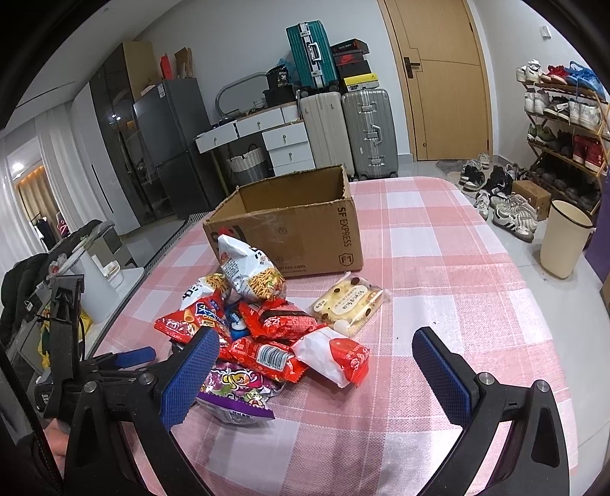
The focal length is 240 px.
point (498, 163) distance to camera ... 157.8 centimeters
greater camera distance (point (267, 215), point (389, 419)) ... Point (267, 215)
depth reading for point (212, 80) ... 158.7 centimeters
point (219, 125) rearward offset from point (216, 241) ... 132.6 centimeters
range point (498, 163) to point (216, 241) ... 247.1 centimeters
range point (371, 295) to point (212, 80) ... 251.5 centimeters
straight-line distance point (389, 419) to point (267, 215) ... 23.4 centimeters
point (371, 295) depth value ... 23.8 centimeters
